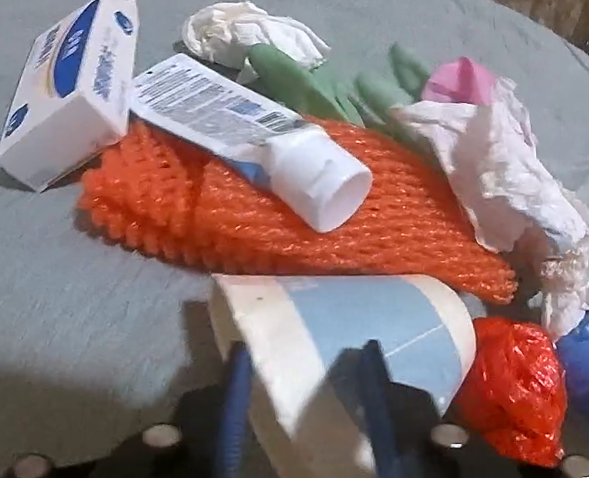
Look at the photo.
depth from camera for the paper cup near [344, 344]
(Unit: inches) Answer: 4.7
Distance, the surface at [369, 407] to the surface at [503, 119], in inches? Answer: 5.1
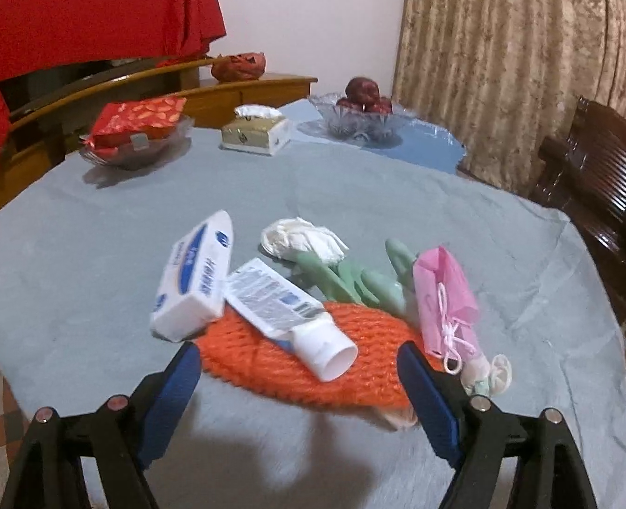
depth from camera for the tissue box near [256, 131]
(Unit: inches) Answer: 19.6
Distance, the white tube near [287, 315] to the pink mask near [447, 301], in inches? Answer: 4.2
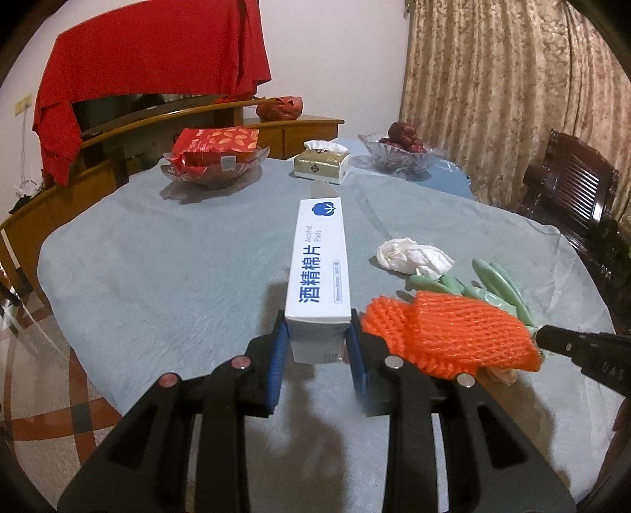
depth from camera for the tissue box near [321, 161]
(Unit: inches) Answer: 20.2
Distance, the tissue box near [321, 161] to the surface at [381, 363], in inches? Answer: 19.8
